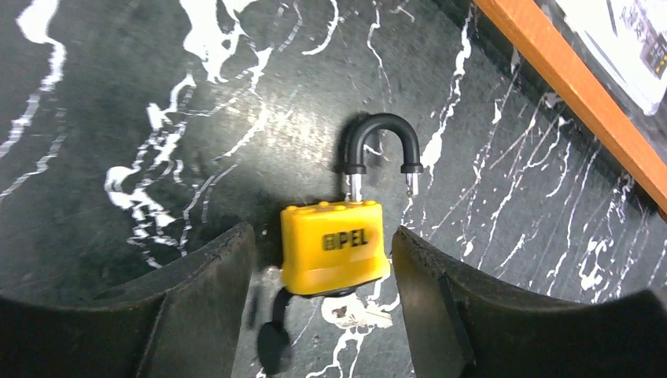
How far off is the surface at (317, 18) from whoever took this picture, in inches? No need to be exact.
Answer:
About 6 in
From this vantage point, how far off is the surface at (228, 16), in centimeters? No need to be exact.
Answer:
About 14 cm
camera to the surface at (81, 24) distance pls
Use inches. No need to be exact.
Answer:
About 5 in
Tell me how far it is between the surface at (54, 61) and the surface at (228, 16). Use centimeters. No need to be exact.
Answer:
About 7 cm
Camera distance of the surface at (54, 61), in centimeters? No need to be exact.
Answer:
About 12 cm
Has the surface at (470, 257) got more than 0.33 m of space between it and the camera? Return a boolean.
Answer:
False
